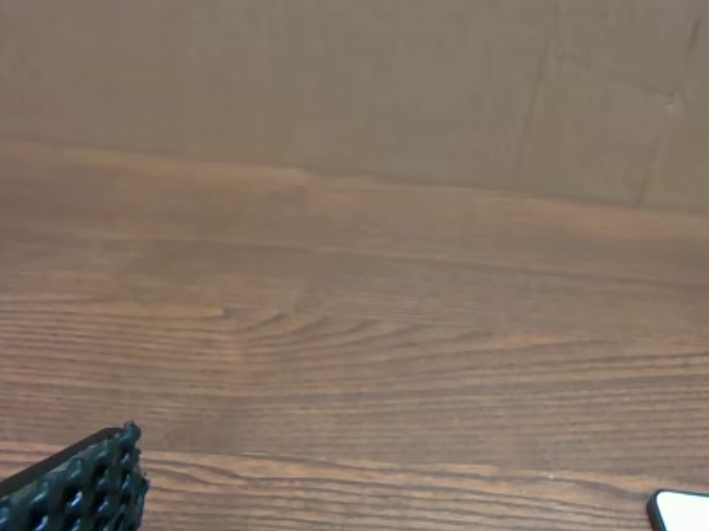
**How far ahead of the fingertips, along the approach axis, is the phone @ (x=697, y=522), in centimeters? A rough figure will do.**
13 cm

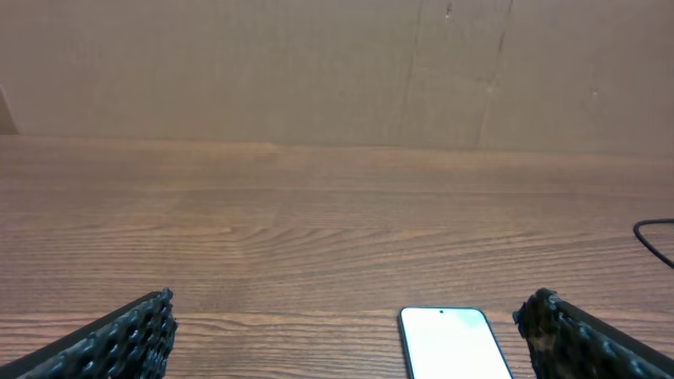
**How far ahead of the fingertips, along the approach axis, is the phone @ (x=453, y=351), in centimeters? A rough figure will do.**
11 cm

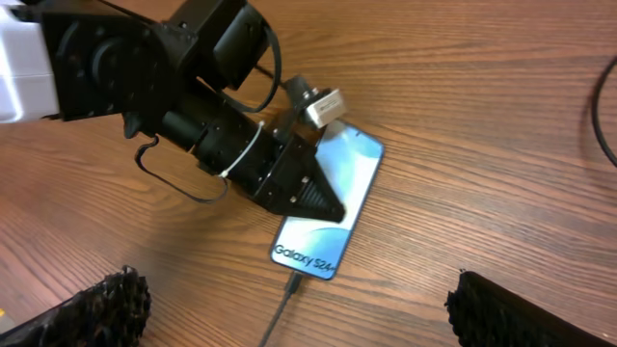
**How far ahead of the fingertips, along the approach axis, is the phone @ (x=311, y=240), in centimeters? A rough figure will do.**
20 cm

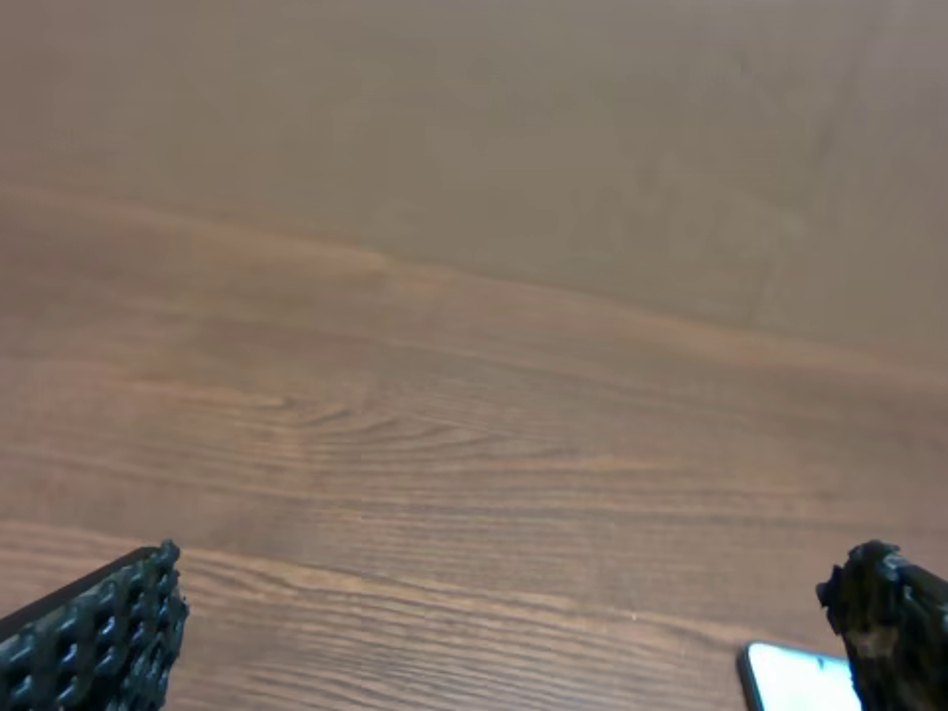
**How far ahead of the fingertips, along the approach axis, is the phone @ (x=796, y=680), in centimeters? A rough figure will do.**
13 cm

